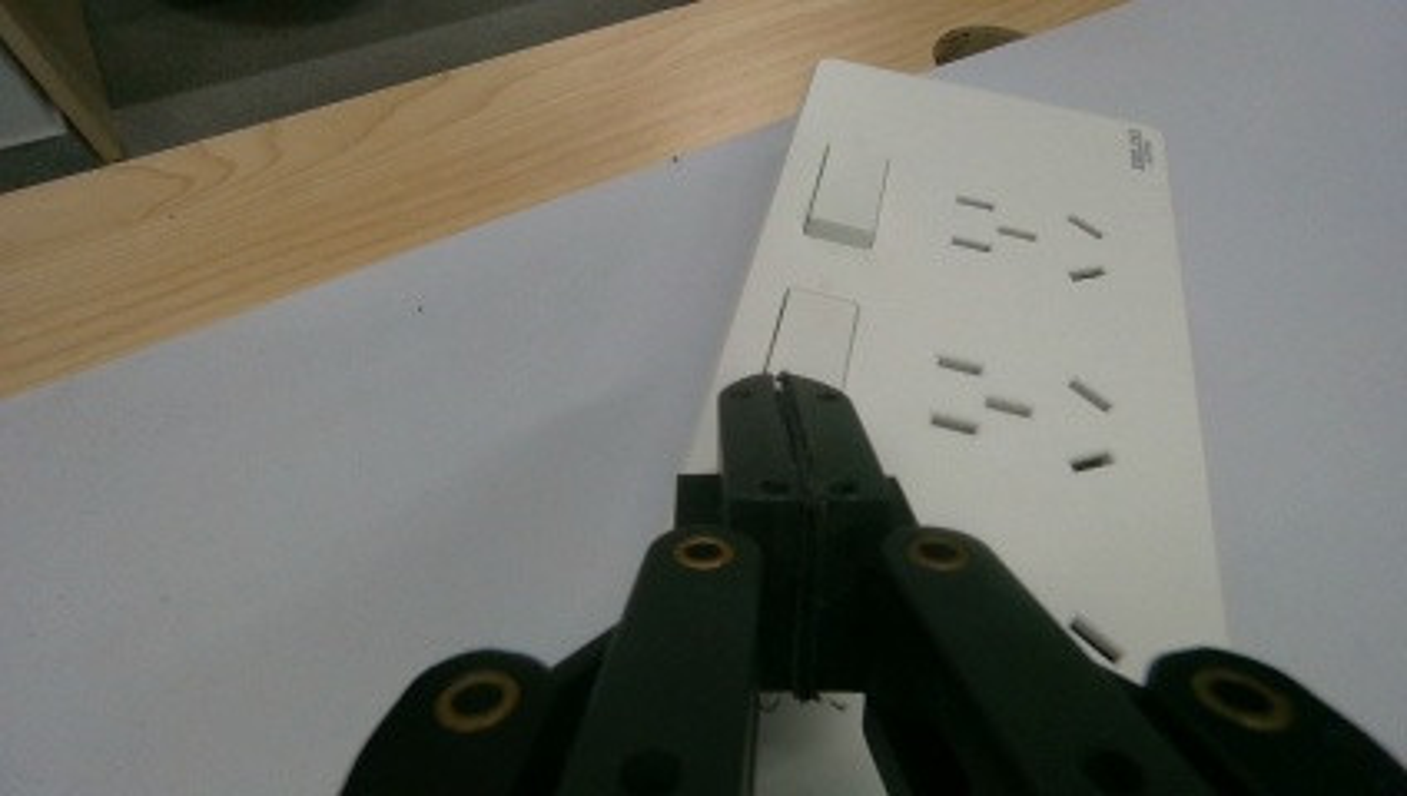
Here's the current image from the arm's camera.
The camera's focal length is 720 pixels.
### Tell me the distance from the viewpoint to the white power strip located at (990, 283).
140 millimeters.

